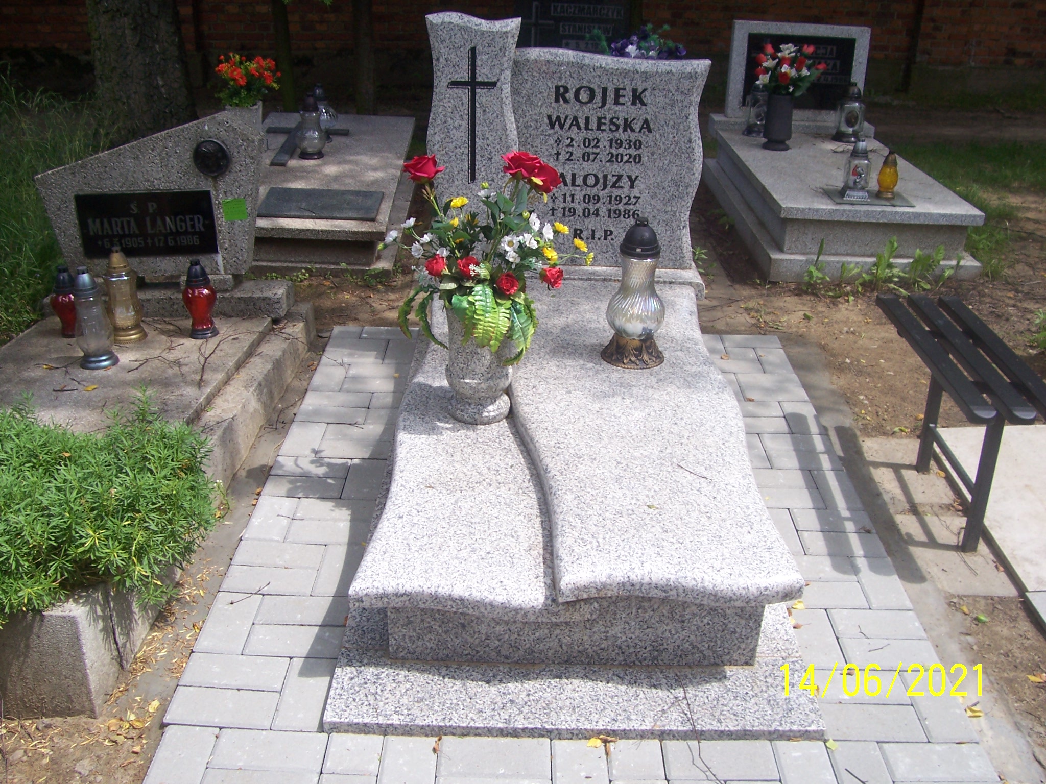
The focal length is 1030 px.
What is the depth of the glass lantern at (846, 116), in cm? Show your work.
Edges: (856, 82), (842, 142)
Physical size ~ 30.7 cm
Apparent size = sqrt((856 - 842)**2 + (142 - 82)**2) = 62 px
Depth = focal length * physical size / apparent size = 1030 * 30.7 / 62 = 510.0 cm
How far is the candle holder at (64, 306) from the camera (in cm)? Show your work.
Edges: (60, 265), (64, 337)
Physical size ~ 21.3 cm
Apparent size = sqrt((64 - 60)**2 + (337 - 265)**2) = 72 px
Depth = focal length * physical size / apparent size = 1030 * 21.3 / 72 = 304.7 cm
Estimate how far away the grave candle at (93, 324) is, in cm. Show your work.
Edges: (83, 266), (100, 369)
Physical size ~ 29.7 cm
Apparent size = sqrt((100 - 83)**2 + (369 - 266)**2) = 104 px
Depth = focal length * physical size / apparent size = 1030 * 29.7 / 104 = 294.1 cm
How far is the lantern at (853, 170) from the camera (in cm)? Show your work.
Edges: (859, 138), (856, 201)
Physical size ~ 25.5 cm
Apparent size = sqrt((859 - 856)**2 + (201 - 138)**2) = 63 px
Depth = focal length * physical size / apparent size = 1030 * 25.5 / 63 = 416.9 cm
